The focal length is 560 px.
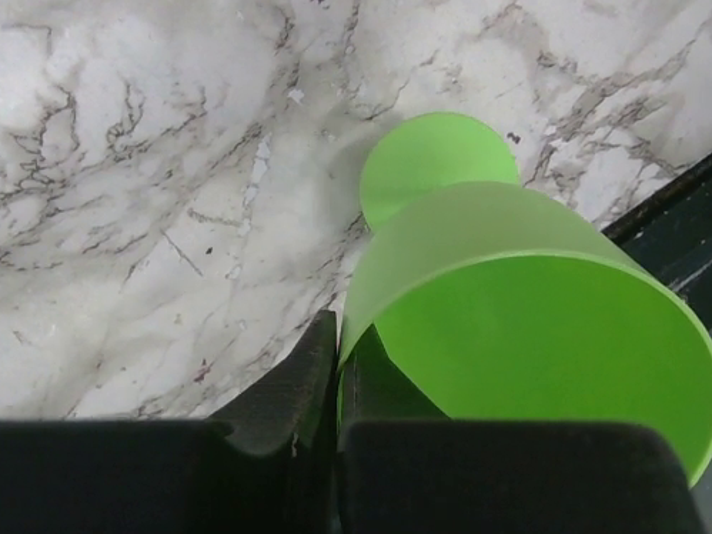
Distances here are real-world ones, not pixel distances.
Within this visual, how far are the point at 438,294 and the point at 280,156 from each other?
0.13 m

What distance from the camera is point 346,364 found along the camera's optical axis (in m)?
0.11

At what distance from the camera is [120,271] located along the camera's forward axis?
0.900 ft

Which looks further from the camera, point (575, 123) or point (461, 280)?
point (575, 123)

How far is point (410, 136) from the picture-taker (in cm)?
25.3

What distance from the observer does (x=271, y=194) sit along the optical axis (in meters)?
0.29

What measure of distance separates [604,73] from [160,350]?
0.30 m

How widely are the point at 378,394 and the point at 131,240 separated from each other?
0.22 meters

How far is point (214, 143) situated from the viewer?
270mm

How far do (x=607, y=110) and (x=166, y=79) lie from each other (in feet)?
0.85

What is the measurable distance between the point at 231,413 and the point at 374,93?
0.23 m

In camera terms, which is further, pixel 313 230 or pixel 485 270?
pixel 313 230

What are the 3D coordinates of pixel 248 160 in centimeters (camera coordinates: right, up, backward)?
(-5.3, 5.3, -27.8)

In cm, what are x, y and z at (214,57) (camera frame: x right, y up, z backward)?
(-6.5, 9.7, -25.7)

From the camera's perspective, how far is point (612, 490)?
0.103 feet

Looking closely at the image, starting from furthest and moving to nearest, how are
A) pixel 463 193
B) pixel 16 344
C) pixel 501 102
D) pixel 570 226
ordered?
1. pixel 501 102
2. pixel 16 344
3. pixel 463 193
4. pixel 570 226

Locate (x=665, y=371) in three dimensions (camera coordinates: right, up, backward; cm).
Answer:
(7.3, -2.5, -13.0)

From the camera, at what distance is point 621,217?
1.230 ft

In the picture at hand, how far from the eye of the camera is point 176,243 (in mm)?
279

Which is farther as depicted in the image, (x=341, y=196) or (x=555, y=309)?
(x=341, y=196)

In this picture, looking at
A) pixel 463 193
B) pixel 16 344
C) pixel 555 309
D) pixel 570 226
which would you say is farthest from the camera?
pixel 16 344

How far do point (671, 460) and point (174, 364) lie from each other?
293 millimetres

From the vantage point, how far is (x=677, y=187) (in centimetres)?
38.3
